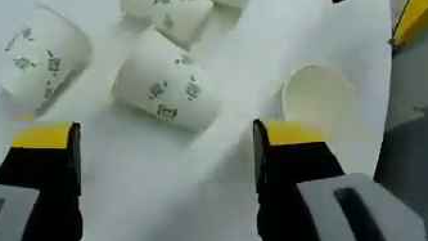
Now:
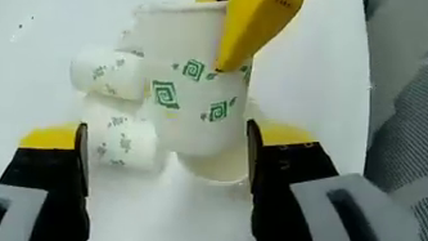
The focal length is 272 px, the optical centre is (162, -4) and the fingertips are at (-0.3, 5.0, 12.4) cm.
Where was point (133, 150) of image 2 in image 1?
[196, 99]
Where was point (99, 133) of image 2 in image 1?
[157, 68]
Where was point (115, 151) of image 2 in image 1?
[173, 95]
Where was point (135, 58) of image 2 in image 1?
[206, 0]
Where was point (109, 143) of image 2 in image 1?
[171, 84]
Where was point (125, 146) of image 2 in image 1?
[191, 92]
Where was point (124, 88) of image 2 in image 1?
[185, 24]
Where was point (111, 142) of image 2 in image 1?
[173, 83]
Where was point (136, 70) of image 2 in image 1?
[206, 12]
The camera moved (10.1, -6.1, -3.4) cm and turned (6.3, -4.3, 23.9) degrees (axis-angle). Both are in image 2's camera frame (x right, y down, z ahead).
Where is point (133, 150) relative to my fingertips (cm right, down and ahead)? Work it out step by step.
In image 1: (196, 99)
Lens distortion: large, but it has little effect on this depth
With the camera's turn undone = (196, 99) rotated by (-6.3, 4.3, -23.9) degrees = (266, 107)
Parallax in x = 266 - 133 = 133 px
Pixels from centre = 266 - 162 = 104 px
Depth = (focal length · move right - pixels from centre · move ahead) / parallax = (272 · 10.1 - 104 · (-3.4)) / 133 = (2747.2 - (-353.6)) / 133 = 3100.8 / 133 = 23.3 cm
Right of the camera ≈ -2.9 cm
Down from the camera ≈ 14.8 cm
From the fingertips = (right, down, depth) - fingertips = (-2.9, 14.8, 23.3) - (-0.3, 5.0, 12.4) = (-2.6, 9.8, 10.9) cm
Between the fingers? no
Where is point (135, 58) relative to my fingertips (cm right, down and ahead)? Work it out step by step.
In image 1: (206, 0)
Lens distortion: small
With the camera's turn undone = (206, 0) rotated by (-6.3, 4.3, -23.9) degrees = (231, 7)
Parallax in x = 231 - 135 = 96 px
Pixels from centre = 231 - 162 = 69 px
Depth = (focal length · move right - pixels from centre · move ahead) / parallax = (272 · 10.1 - 69 · (-3.4)) / 96 = (2747.2 - (-234.6)) / 96 = 2981.8 / 96 = 31.1 cm
Right of the camera ≈ -3.2 cm
Down from the camera ≈ 7.2 cm
From the fingertips = (right, down, depth) - fingertips = (-3.2, 7.2, 31.1) - (-0.3, 5.0, 12.4) = (-2.9, 2.2, 18.7) cm
Between the fingers? no
